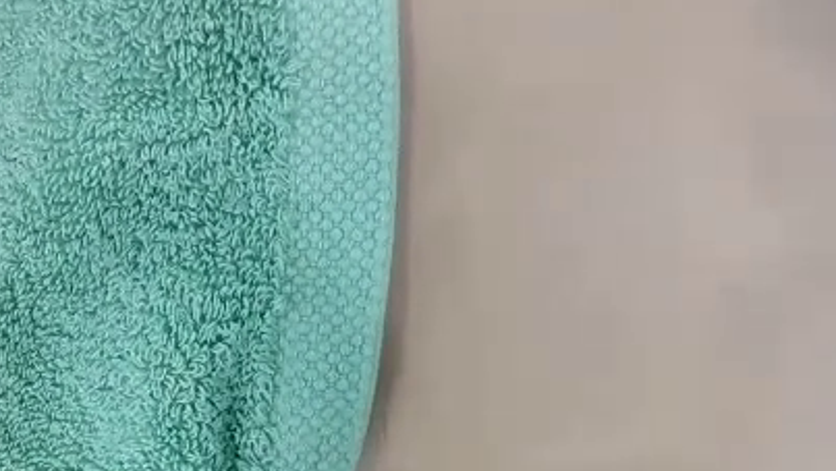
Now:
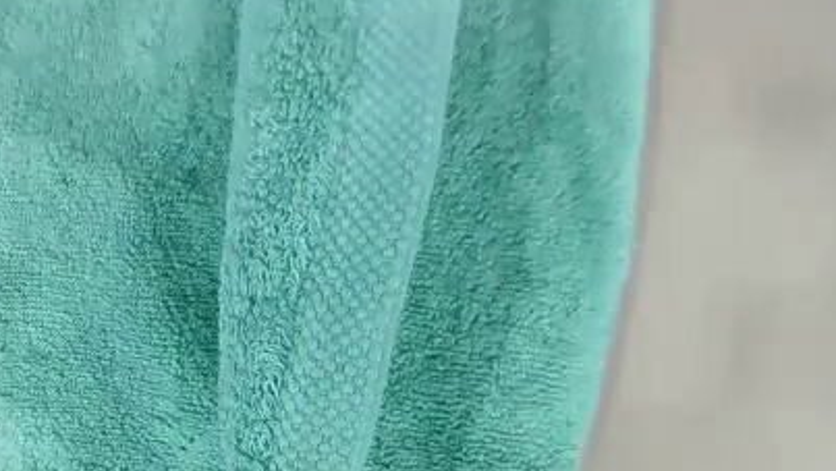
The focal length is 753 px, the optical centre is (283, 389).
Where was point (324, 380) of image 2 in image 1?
moved
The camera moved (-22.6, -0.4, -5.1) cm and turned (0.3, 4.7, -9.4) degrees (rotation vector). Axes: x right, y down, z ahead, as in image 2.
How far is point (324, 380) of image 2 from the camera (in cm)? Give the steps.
Match in image 1: it moved, so can't triangulate
Depth ≈ 13.9 cm
